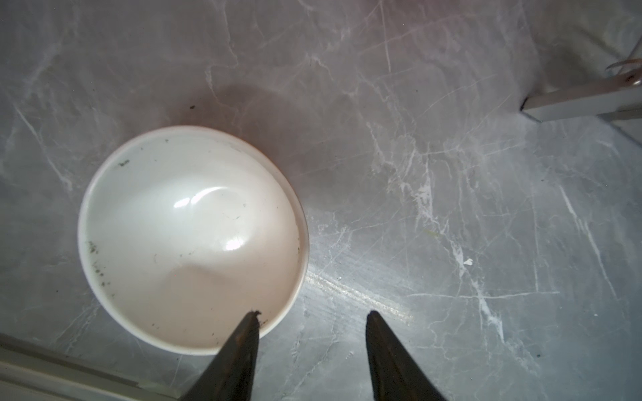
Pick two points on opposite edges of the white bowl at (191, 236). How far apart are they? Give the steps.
Physical span ~ 11.8 cm
Edges: (86, 277), (298, 201)
Apparent span = sqrt((298 - 86)**2 + (277 - 201)**2) = 225 px
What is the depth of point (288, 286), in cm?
13.2
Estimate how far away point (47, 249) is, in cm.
17.0
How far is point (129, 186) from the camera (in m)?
0.124
